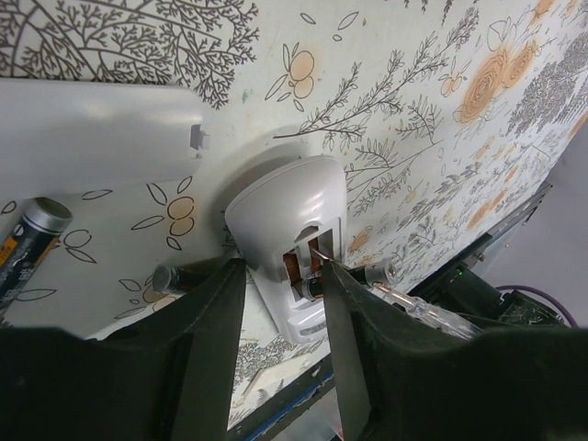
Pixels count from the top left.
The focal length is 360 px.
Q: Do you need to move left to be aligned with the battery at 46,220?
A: yes
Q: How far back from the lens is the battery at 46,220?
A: 8.3cm
